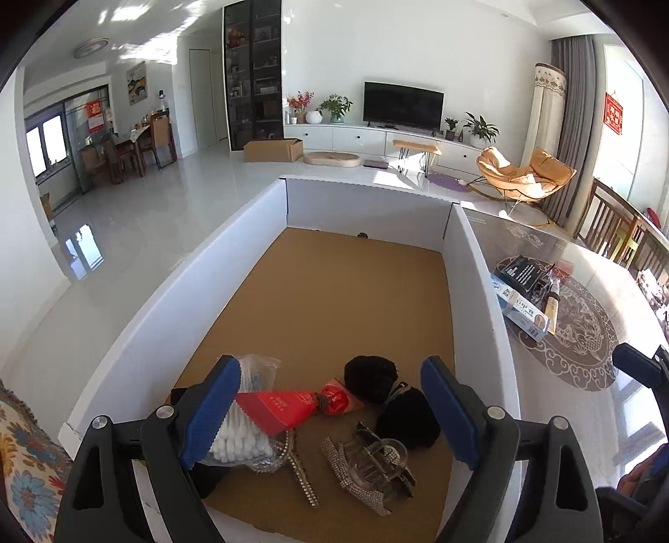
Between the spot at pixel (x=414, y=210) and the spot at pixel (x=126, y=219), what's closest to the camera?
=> the spot at pixel (x=414, y=210)
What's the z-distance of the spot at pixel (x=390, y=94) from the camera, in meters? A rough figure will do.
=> 2.2 m
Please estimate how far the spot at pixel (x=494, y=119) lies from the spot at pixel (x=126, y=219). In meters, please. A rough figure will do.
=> 4.0 m
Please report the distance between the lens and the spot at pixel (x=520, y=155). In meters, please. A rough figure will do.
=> 2.1 m
